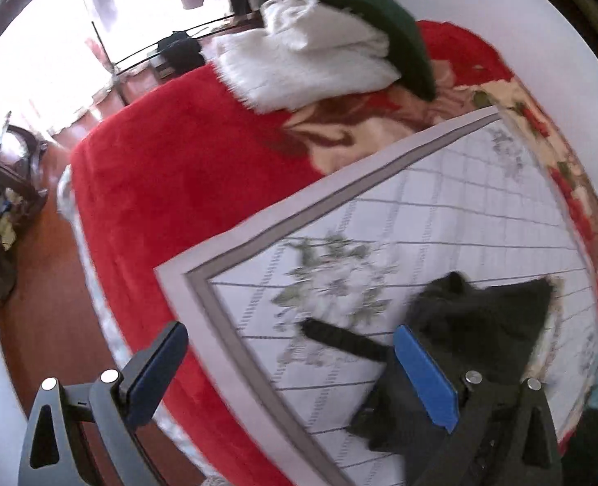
Need depth of point column 281, row 231 from the camera.
=> 28.1 cm or so.
Tell me the distance from the viewpoint to the red blanket seen at column 173, row 164.
=> It's roughly 29.2 cm from the lens.
Identify whichever of point column 376, row 280 and point column 450, row 172 lies farther from the camera.
=> Point column 450, row 172, it's more distant.
What's farther from the viewpoint: point column 189, row 304 or the white checked sheet seen at column 432, row 225?
=> The white checked sheet seen at column 432, row 225, it's more distant.
What's the distance to point column 297, row 199 from the camera position?
=> About 29.4 cm from the camera.
Depth-wise, point column 350, row 47 or point column 471, row 118: which comes first?
=> It's point column 350, row 47.
